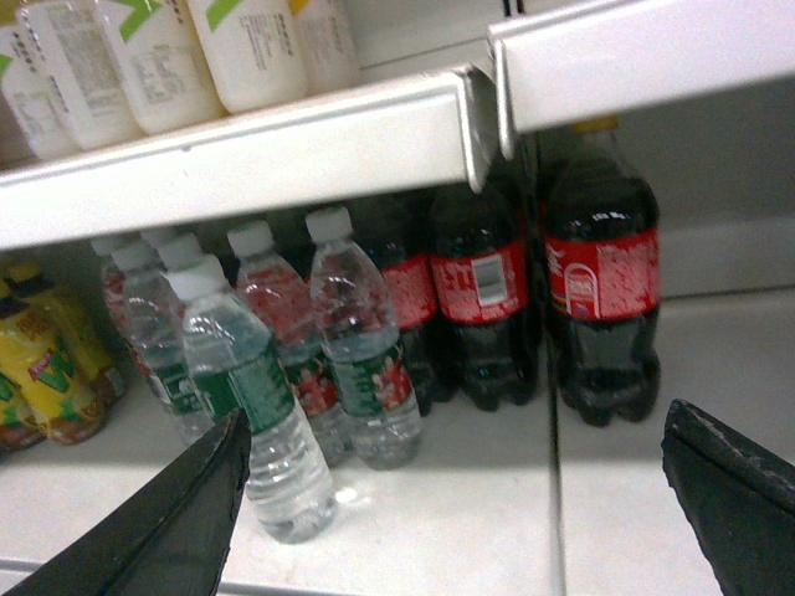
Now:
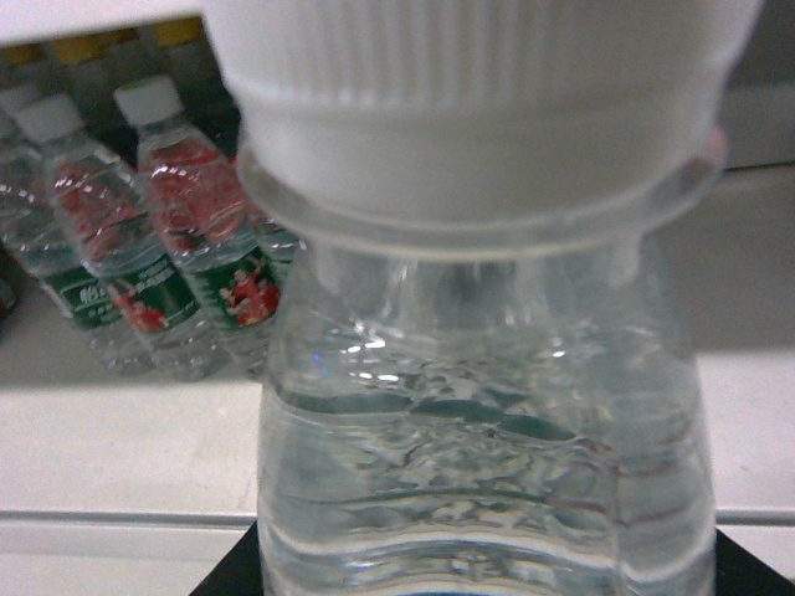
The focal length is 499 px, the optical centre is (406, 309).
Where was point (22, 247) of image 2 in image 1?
[143, 345]
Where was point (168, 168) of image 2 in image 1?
[259, 287]
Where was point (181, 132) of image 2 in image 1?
[272, 261]
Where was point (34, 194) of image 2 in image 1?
[157, 305]
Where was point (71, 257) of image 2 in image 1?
[177, 354]
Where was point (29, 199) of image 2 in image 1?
[154, 308]
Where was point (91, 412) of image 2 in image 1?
hidden
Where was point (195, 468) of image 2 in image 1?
[253, 542]
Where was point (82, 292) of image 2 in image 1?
[181, 382]
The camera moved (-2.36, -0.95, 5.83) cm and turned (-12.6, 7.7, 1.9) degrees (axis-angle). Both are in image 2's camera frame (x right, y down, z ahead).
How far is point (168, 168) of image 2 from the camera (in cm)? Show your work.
Same point in image 1: (259, 287)
Lens distortion: small
Corrected for the turn = (259, 287) rotated by (12.6, -7.7, -1.9) degrees = (173, 176)
Disparity in y = 176 - 168 = 8 px, too small to triangulate
Depth by eye ≈ 29.4 cm
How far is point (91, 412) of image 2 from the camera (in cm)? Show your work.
Same point in image 1: hidden, so can't triangulate
Depth by eye ≈ 40.7 cm
